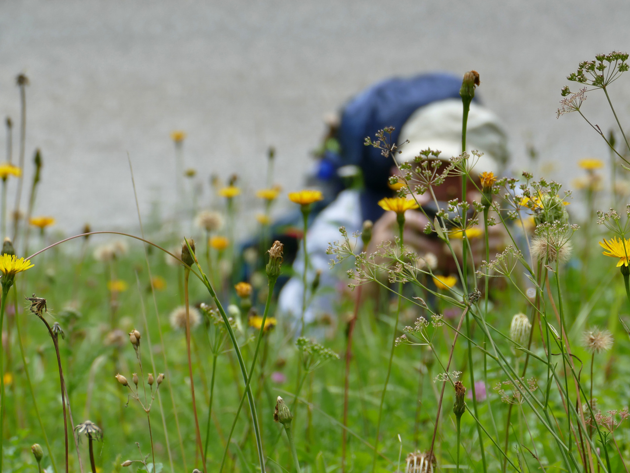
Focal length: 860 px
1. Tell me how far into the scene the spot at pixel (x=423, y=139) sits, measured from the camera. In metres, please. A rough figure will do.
1.4
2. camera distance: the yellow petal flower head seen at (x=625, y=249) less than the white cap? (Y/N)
Y
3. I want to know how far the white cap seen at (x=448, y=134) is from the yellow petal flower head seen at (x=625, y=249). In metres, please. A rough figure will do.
0.9
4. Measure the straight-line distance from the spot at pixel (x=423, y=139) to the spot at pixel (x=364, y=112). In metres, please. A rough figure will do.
0.2
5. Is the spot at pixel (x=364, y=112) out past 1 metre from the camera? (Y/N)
Y
